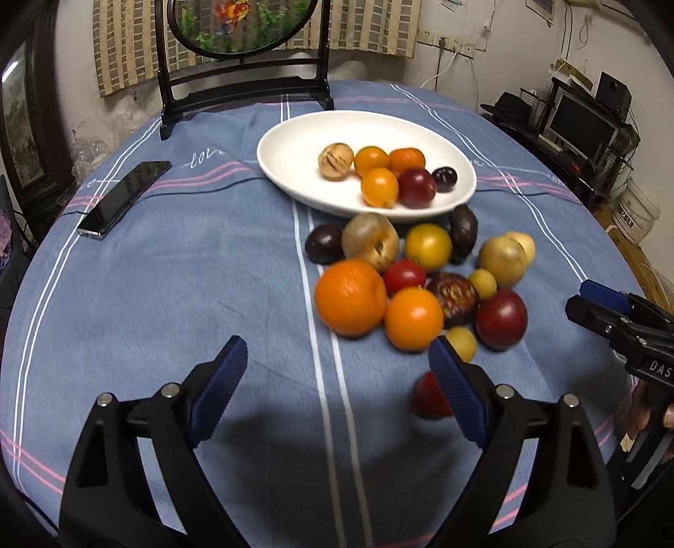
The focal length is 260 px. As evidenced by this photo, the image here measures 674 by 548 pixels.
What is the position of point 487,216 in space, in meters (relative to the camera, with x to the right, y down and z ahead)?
(0.172, -0.058, 0.257)

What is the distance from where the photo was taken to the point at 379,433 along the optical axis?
0.124m

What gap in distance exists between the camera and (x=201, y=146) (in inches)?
12.68

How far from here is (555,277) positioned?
0.207 meters

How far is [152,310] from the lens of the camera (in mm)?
161

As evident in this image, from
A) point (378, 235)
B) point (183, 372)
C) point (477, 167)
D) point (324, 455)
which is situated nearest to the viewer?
point (324, 455)

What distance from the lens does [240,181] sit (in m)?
0.255

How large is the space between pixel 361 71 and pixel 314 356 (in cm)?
124.2

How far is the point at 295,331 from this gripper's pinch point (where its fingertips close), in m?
0.044

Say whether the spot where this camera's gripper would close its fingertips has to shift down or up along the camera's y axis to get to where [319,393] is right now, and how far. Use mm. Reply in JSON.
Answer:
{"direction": "down", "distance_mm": 39}

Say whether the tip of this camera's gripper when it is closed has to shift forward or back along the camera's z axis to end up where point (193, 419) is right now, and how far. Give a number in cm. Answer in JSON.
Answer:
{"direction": "back", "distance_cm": 7.1}

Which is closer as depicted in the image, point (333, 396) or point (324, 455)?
point (324, 455)

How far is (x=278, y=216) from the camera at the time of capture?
0.235 meters

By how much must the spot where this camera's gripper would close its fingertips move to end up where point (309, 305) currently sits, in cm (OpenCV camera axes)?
(-1.9, -0.8, 4.8)

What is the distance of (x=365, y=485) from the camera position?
0.102 metres

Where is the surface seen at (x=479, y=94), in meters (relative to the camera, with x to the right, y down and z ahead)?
(0.792, -0.960, 1.036)

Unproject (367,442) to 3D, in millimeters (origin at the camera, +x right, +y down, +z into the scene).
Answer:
(17, 98, 120)

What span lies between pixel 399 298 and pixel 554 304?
0.179m

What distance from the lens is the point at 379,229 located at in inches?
7.10

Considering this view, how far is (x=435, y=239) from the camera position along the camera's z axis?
0.604 feet

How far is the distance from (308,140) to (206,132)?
0.646ft

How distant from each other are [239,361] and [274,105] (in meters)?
0.534

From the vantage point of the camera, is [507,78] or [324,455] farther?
[507,78]

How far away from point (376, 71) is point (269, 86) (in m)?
0.801

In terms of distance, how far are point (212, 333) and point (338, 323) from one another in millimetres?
87

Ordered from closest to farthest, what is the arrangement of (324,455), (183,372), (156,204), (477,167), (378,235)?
(324,455) < (183,372) < (378,235) < (156,204) < (477,167)
